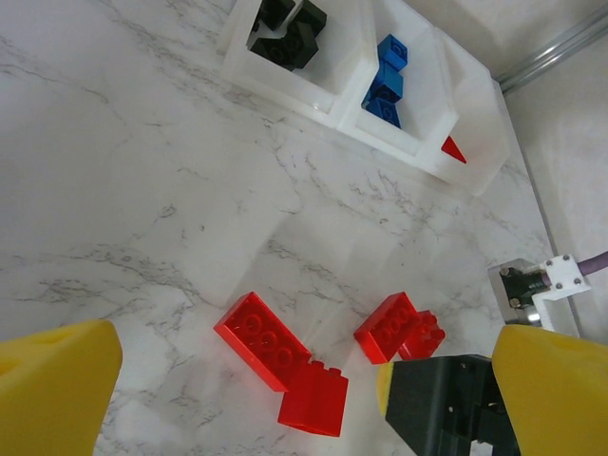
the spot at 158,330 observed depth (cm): 23.3
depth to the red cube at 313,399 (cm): 24.3
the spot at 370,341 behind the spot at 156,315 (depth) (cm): 6.9
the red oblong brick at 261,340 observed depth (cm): 24.9
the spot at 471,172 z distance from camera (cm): 45.6
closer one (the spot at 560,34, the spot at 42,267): spot at 42,267
